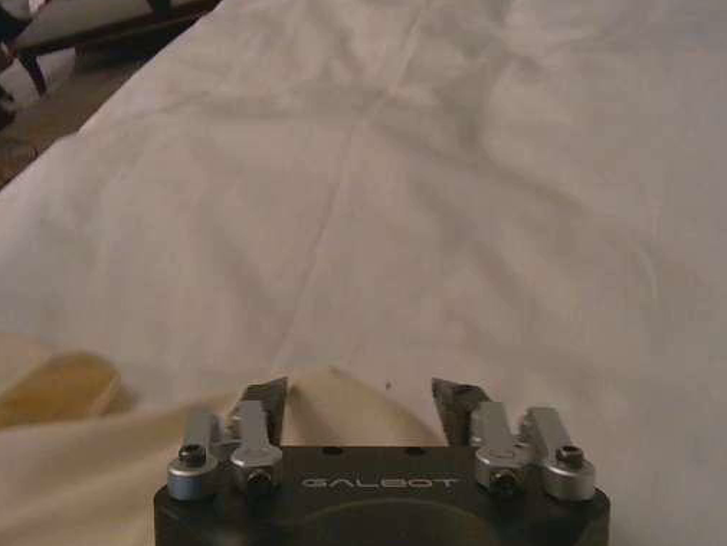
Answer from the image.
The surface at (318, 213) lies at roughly 36 cm from the camera.
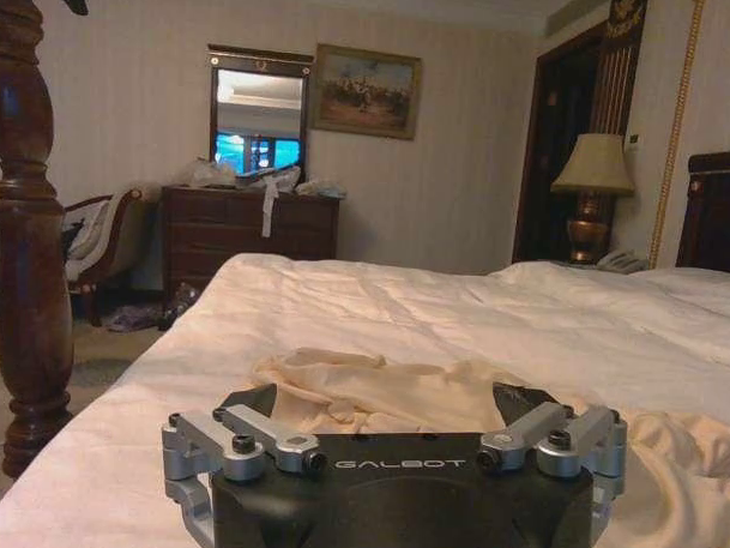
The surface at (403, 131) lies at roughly 381 cm from the camera.
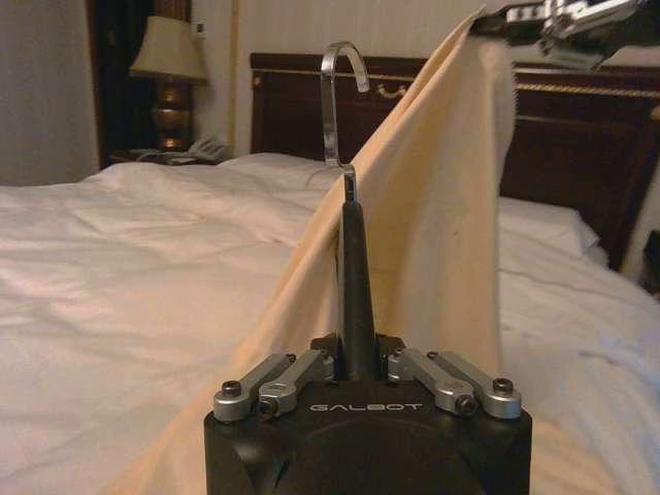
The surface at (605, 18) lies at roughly 29 cm from the camera.
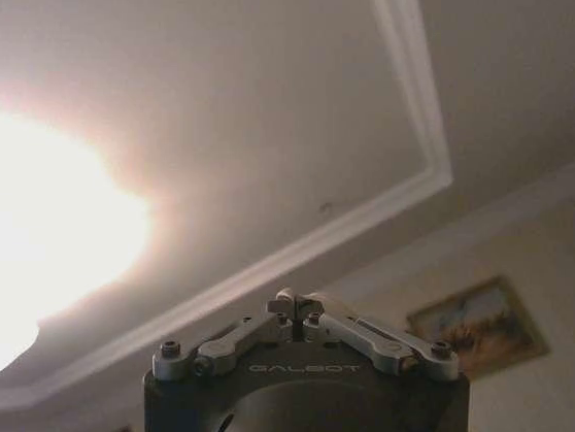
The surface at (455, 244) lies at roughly 300 cm from the camera.
